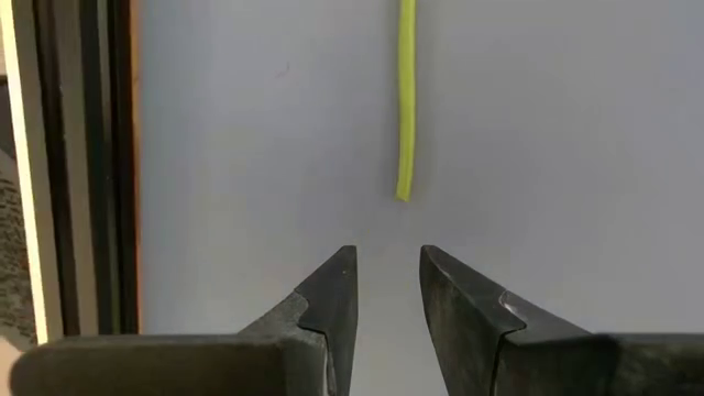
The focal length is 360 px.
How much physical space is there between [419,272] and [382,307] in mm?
22

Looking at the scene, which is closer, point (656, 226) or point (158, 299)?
point (656, 226)

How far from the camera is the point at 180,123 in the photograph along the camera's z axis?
0.368 feet

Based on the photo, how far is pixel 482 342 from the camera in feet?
0.21

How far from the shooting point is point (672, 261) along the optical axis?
0.10 meters

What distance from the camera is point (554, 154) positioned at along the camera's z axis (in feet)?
0.33

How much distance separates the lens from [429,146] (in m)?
0.10

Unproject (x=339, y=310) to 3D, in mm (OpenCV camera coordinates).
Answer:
(-3, 21, 69)

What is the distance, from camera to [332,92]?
4.09 inches

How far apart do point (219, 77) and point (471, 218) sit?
0.286 ft

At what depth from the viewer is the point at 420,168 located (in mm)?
107

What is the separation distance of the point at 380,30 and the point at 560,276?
88 mm

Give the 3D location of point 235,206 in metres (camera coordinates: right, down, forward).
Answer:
(-0.039, 0.002, 0.117)

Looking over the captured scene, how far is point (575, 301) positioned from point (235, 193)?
0.11 m

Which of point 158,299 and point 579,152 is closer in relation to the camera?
point 579,152

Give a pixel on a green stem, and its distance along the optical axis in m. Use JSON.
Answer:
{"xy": [406, 99], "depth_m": 0.101}

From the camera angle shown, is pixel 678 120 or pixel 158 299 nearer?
pixel 678 120

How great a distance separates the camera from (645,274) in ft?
0.33
